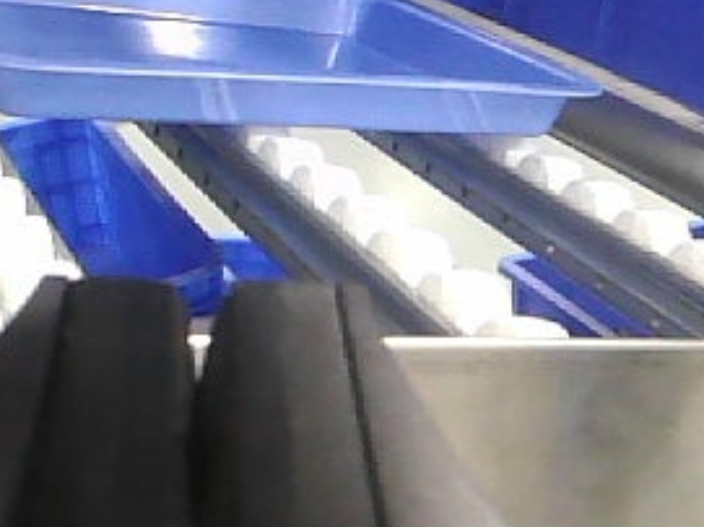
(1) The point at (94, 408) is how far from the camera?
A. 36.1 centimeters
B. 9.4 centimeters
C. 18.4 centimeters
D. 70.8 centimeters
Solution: B. 9.4 centimeters
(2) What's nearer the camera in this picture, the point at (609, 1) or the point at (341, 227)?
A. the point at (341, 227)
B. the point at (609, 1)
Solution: A. the point at (341, 227)
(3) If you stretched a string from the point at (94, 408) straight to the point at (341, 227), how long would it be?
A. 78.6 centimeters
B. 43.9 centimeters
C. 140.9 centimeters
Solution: B. 43.9 centimeters
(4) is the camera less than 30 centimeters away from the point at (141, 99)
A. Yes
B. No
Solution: B. No
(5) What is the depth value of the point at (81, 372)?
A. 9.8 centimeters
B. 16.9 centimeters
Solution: A. 9.8 centimeters
